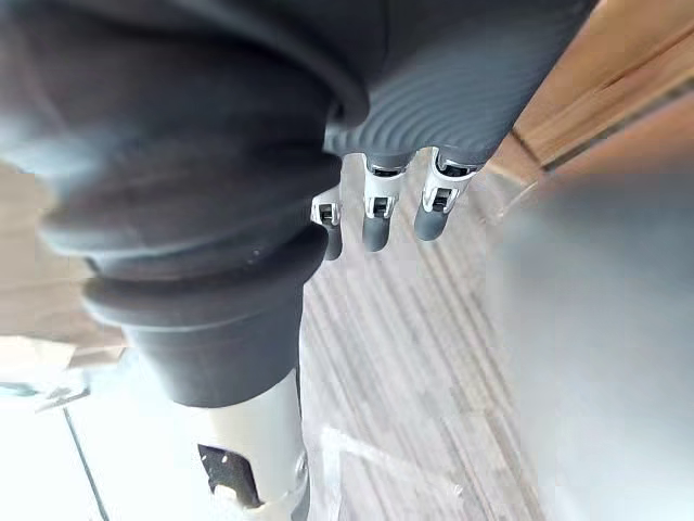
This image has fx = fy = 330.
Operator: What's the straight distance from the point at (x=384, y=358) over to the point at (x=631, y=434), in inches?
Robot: 26.3 in.
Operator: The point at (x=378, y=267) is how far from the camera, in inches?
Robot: 29.0 in.
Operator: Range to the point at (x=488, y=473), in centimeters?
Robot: 72.3 cm.
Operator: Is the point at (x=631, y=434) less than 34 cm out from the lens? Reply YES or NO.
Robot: YES.
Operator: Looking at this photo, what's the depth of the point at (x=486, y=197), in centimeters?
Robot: 58.5 cm.
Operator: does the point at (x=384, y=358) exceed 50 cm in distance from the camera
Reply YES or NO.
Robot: YES.
